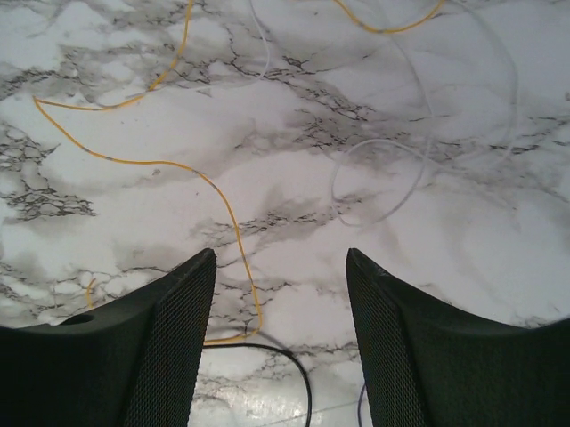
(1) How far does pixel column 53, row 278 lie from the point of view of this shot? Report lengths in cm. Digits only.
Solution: 26.1
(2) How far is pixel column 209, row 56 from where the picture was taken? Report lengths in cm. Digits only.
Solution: 24.3
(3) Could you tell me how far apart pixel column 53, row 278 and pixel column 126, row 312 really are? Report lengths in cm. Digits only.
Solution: 23.0
